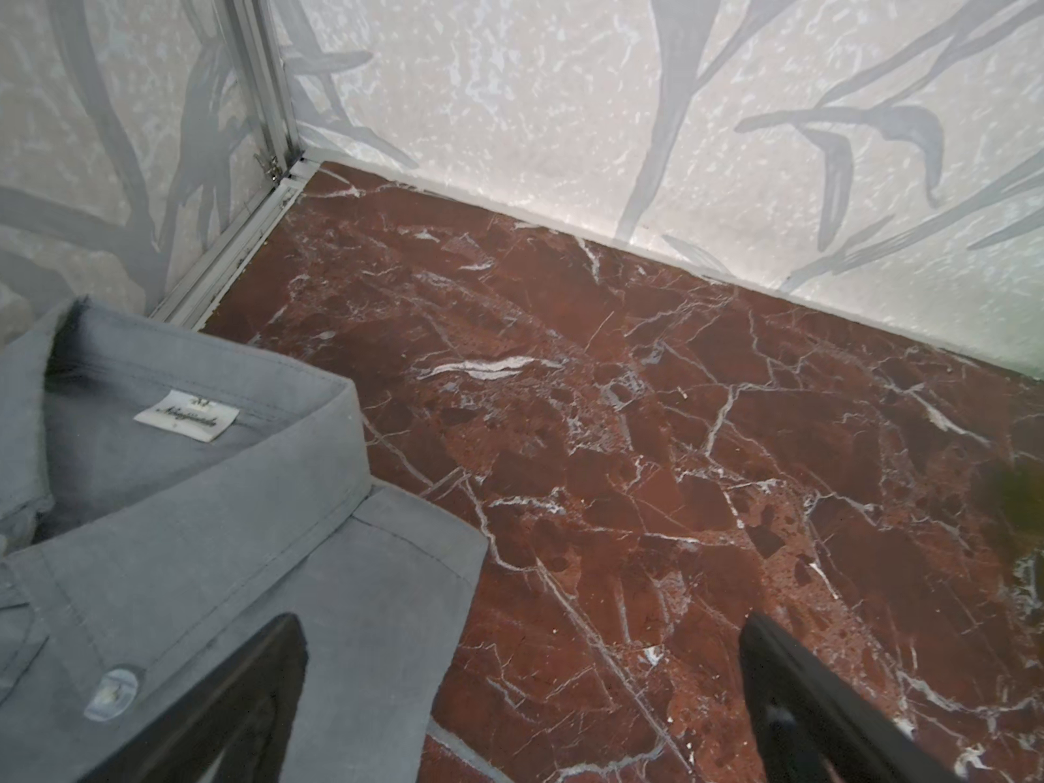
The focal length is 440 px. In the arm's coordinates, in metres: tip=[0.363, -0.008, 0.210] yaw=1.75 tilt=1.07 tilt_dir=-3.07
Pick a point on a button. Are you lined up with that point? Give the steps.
Button: at (119, 683)
Spot straight below the gripper: (454, 685)
Gap right in the image ≈ -0.108 m
Gap up in the image ≈ -0.004 m
Image right, in the arm's axes = (cos(yaw), sin(yaw)) = (cos(1.75), sin(1.75)) = (-0.178, 0.984)
Image up, in the arm's axes = (-sin(yaw), cos(yaw)) = (-0.984, -0.178)
Move = gap right × image right + gap up × image up = -0.108 × (-0.178, 0.984) + (-0.004) × (-0.984, -0.178) = (0.023, -0.106) m
Target = tip + move = (0.363, -0.008) + (0.023, -0.106) = (0.386, -0.114) m
Length of the move = √(0.023² + (-0.106)²) = 0.108 m
Lined up (within 0.02 m)? 0.108 ≥ 0.02, so no
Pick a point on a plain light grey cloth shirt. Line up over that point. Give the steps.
Plain light grey cloth shirt: at (102, 542)
Spot straight below the gripper: (454, 685)
Gap right in the image ≈ -0.120 m
Gap up in the image ≈ 0.030 m
Image right, in the arm's axes = (cos(yaw), sin(yaw)) = (cos(1.75), sin(1.75)) = (-0.178, 0.984)
Image up, in the arm's axes = (-sin(yaw), cos(yaw)) = (-0.984, -0.178)
Move = gap right × image right + gap up × image up = -0.120 × (-0.178, 0.984) + 0.030 × (-0.984, -0.178) = (-0.008, -0.123) m
Target = tip + move = (0.363, -0.008) + (-0.008, -0.123) = (0.355, -0.131) m
Length of the move = √((-0.008)² + (-0.123)²) = 0.123 m
Lined up before moving (within 0.02 m)? 0.123 ≥ 0.02, so no
